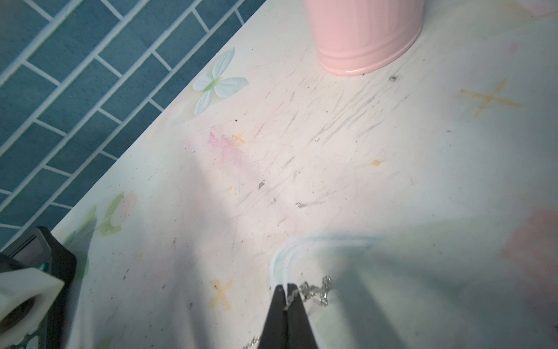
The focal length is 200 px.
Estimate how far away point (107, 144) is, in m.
0.353
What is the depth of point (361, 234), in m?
0.125
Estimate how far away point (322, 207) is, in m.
0.142
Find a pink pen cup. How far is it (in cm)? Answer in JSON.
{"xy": [363, 32], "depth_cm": 14.0}
